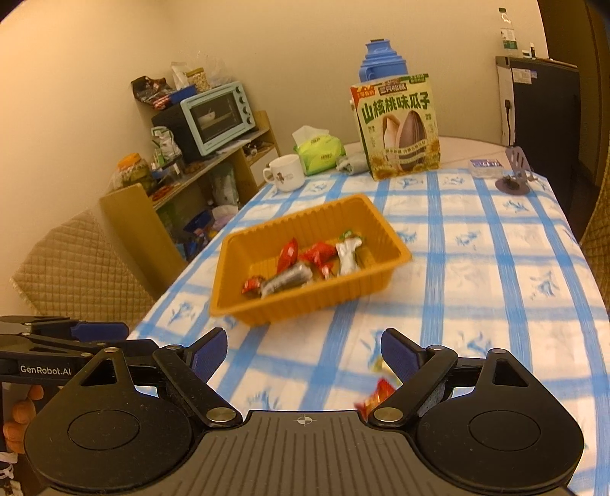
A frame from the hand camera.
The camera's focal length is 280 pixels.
Question: Is the orange tray at pixel <267, 305> or the surface at <499, 82> the nearer one?
Answer: orange tray at pixel <267, 305>

Question: What is the direct line distance between the surface at <216, 47> and the orange tray at pixel <267, 305> in centimetres? No need to be exact. Just the number.
Answer: 157

Question: Q: distance between the surface at <398, 295> and the surface at <143, 153> in centimetres? No need to be exact. Just the number.
Answer: 136

Question: The surface at <230, 345> closer than 20cm to the lens?
Answer: no

Question: Work out how far the surface at <79, 251> is from the surface at <230, 345>. (Unit: centimetres) No need to be exact. Just the number.
Answer: 85

Question: Estimate the camera's range to the surface at <143, 153>. (Unit: centimetres) No need to be exact. Just the number.
Answer: 118

Question: What's the length of the vector from the surface at <499, 82> to the surface at <331, 397> in centimetres? No need to be exact. Just the number.
Answer: 132

